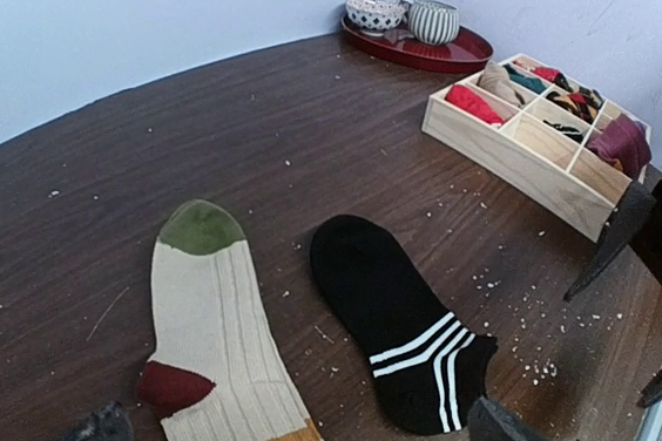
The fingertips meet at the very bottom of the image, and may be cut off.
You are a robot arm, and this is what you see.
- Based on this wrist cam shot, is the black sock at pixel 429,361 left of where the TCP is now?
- No
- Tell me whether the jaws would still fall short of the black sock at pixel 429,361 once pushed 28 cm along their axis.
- No
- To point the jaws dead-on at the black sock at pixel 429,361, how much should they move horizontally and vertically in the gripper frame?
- 8.8 cm to the right / 10.5 cm down
